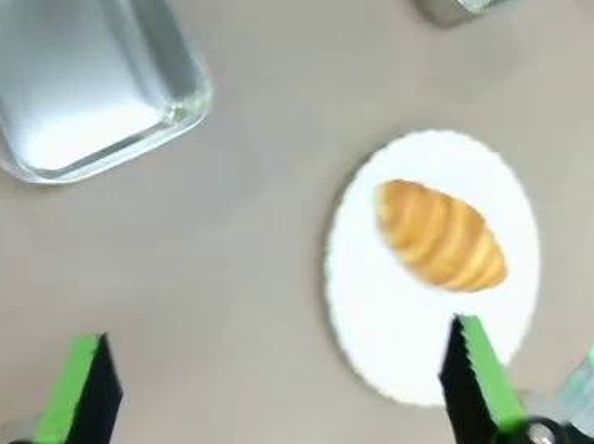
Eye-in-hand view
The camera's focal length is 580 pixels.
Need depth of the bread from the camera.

41.4 centimetres.

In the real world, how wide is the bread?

6.9 centimetres.

